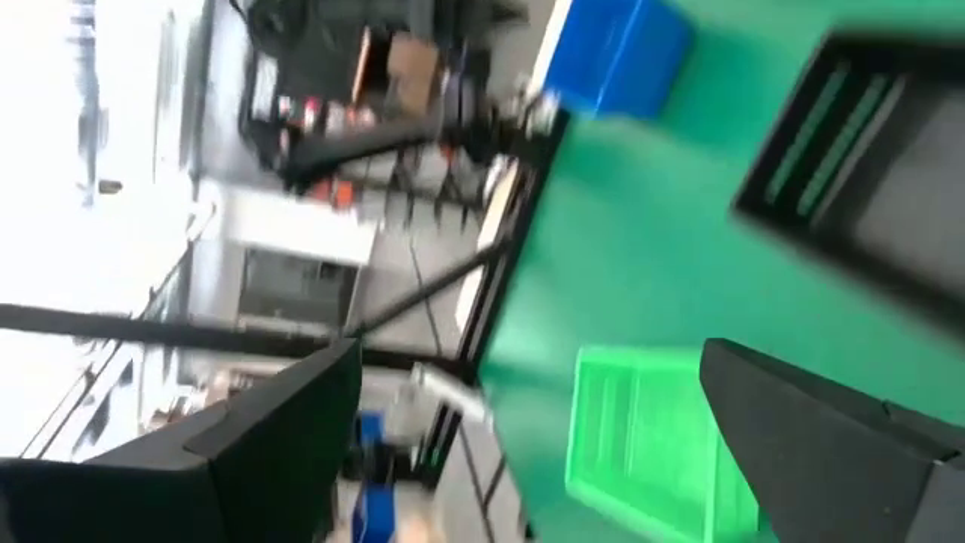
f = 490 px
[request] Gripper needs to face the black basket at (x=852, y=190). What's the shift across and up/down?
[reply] right 20.2 centimetres, up 0.3 centimetres
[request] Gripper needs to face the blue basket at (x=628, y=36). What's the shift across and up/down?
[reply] right 11.1 centimetres, up 10.0 centimetres
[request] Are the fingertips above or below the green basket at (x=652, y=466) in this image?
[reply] above
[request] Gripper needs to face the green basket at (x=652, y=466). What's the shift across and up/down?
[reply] right 12.4 centimetres, down 22.8 centimetres
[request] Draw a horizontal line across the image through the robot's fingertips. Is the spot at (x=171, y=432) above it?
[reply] no
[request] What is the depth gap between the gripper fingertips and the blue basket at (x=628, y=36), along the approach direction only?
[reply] roughly 36.4 centimetres
